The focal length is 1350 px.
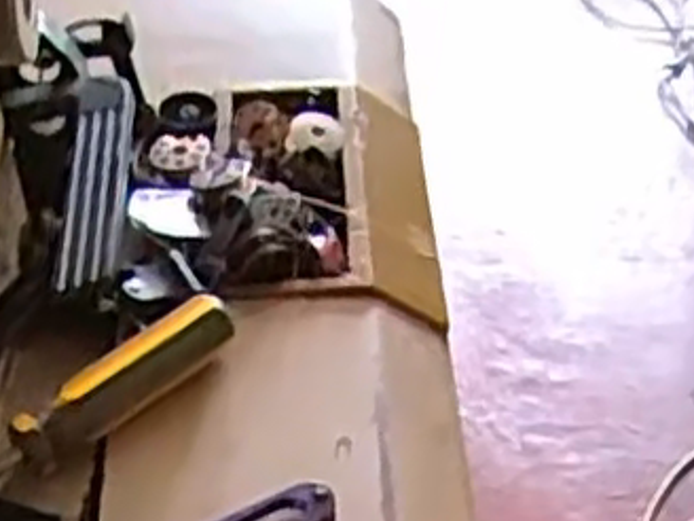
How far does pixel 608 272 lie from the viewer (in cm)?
176.2

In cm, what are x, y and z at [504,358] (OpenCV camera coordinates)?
(19.1, 11.9, 161.2)

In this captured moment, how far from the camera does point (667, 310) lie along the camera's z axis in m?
1.705

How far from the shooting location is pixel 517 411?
1.546m

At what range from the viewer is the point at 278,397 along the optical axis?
48.7 centimetres

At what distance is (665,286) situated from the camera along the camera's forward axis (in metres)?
1.738

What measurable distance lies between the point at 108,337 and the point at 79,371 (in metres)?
0.022

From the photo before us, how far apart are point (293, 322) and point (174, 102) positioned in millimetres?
146

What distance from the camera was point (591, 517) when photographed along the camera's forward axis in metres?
1.391

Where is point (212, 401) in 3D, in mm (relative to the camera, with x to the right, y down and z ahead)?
(-46, 49, 477)

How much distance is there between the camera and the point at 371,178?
1.907ft

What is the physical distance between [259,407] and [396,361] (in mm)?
63

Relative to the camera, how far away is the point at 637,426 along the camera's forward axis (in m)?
1.523

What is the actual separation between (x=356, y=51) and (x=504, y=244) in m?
1.108

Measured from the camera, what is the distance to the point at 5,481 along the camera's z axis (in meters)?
0.450

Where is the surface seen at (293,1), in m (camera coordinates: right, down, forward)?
(-0.027, -0.133, 0.698)

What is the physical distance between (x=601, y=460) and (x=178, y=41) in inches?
37.70

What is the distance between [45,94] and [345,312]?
0.465ft
